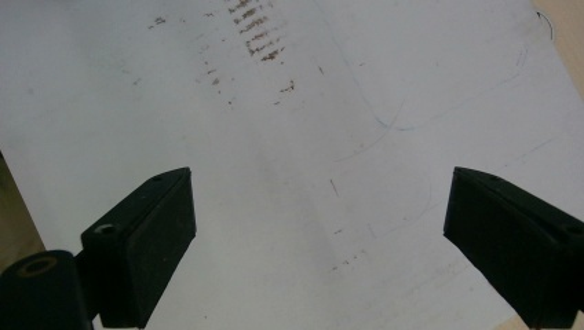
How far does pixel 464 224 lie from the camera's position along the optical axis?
8.6 cm

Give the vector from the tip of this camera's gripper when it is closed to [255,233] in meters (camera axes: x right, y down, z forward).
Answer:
(-0.040, 0.052, 0.145)

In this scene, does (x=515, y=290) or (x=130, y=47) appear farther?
(x=130, y=47)

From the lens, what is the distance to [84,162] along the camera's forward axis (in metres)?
0.251

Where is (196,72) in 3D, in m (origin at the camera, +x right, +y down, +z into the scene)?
(-0.084, -0.082, 0.264)

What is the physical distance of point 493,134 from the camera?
282 millimetres

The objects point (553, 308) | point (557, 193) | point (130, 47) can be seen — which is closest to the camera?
point (553, 308)

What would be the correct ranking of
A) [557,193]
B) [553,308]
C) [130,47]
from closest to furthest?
[553,308] → [130,47] → [557,193]

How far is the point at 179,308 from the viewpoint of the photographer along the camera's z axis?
0.811 feet

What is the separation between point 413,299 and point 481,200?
222 mm

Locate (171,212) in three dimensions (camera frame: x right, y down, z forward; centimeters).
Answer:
(-3.2, 1.3, 7.9)

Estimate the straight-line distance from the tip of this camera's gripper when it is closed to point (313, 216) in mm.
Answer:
155

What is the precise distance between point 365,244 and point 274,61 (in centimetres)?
18.3

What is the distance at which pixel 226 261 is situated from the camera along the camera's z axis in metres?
0.253

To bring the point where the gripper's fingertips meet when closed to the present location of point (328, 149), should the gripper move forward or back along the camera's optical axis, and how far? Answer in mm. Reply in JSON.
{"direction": "forward", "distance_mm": 156}

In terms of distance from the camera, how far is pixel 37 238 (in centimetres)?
25.2

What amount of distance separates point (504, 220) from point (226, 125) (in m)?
0.225

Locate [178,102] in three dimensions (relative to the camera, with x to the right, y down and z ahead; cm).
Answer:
(-9.9, -5.4, 26.1)

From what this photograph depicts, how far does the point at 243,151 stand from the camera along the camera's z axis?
0.262m

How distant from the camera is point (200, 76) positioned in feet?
0.867

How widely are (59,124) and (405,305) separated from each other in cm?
33.7

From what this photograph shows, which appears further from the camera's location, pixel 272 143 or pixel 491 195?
pixel 272 143

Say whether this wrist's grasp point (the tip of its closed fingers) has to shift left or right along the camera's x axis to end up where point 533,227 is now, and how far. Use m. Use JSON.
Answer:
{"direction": "right", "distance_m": 0.043}

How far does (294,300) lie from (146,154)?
0.177m

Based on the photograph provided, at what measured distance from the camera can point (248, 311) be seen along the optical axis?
251 mm

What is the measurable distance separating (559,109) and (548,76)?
0.034m
